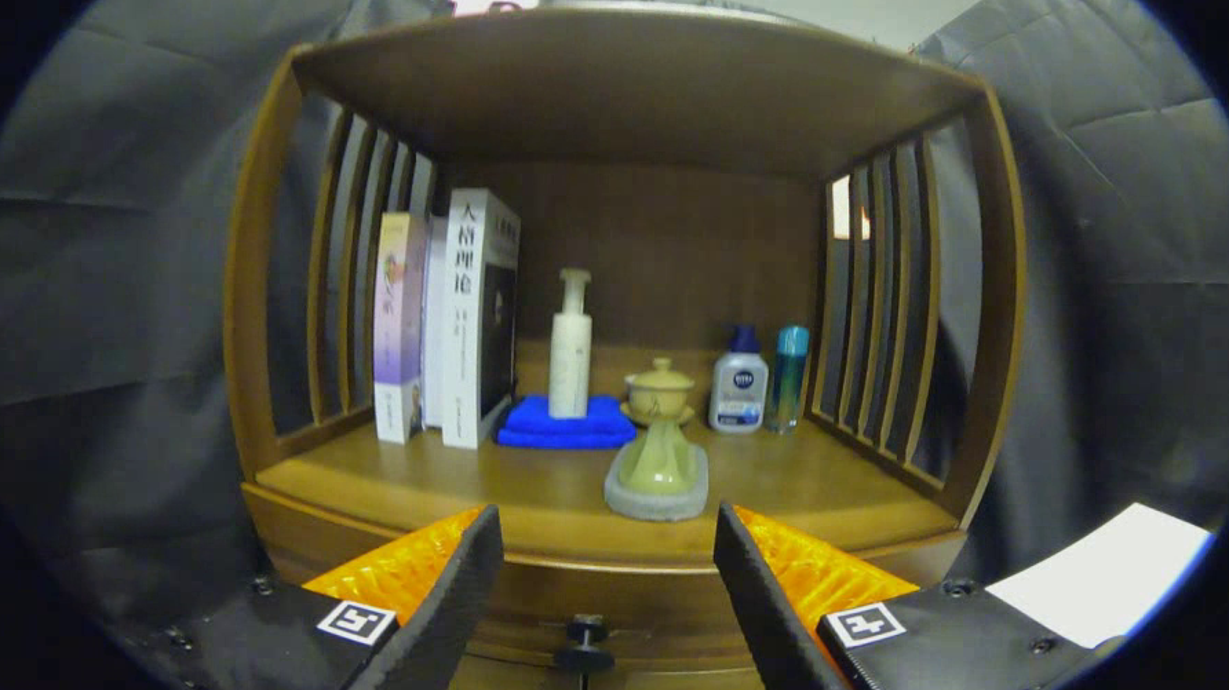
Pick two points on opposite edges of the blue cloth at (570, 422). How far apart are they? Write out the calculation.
Physical size ≈ 12.0 cm
Endpoints: (504, 422), (630, 422)
Apparent size = 630 − 504 = 126 px
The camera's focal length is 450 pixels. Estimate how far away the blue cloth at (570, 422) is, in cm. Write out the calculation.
Distance = focal length × physical size ÷ apparent size = 450 × 12.0 ÷ 126 = 42.9 cm
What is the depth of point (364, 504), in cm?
25.1
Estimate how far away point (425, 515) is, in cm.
25.3
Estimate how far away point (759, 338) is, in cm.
58.2
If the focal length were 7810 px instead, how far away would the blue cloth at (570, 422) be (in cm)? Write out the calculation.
Distance = focal length × physical size ÷ apparent size = 7810 × 12.0 ÷ 126 = 743.8 cm
